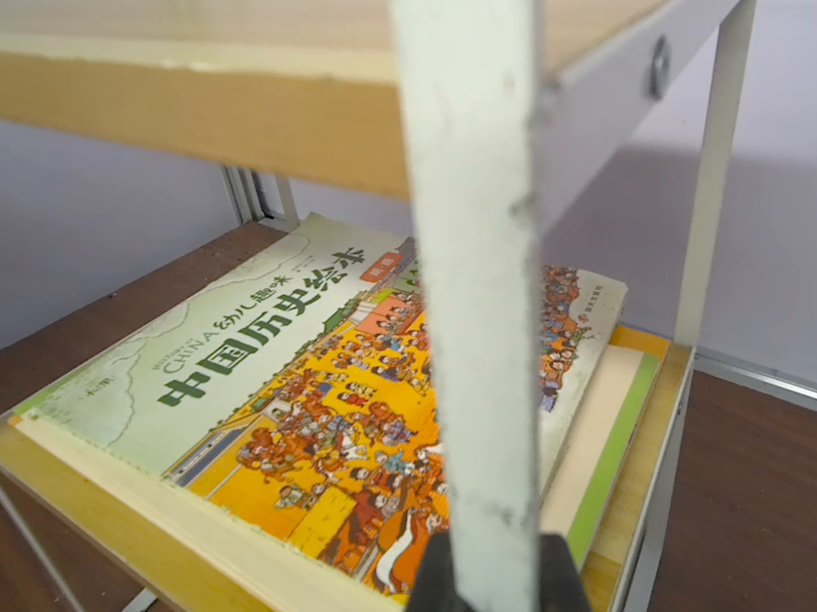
how much to nudge the hand left or right for the picture book at column 310, row 390
Give it in inches. Leave out the unit. Count left as positive.

2.9

The white frame post at column 460, row 174 within 6.7 in of the fingers' ends? (yes/no)

Yes.

how far ahead along the gripper direction is the picture book at column 310, row 390
Give it in inches. Leave out the unit.

5.4

